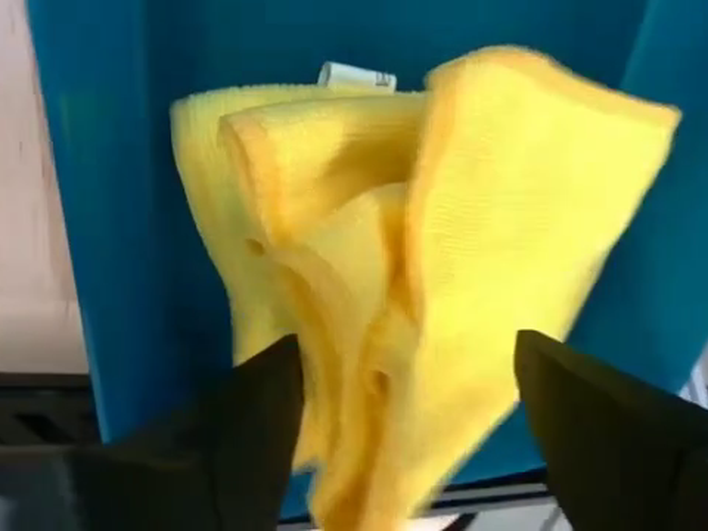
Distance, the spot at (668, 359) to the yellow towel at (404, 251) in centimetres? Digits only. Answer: 12.0
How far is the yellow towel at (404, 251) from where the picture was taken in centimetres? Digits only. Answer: 10.9
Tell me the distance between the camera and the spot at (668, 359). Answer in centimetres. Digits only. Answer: 16.5
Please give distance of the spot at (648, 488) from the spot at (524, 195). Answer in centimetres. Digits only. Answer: 7.4
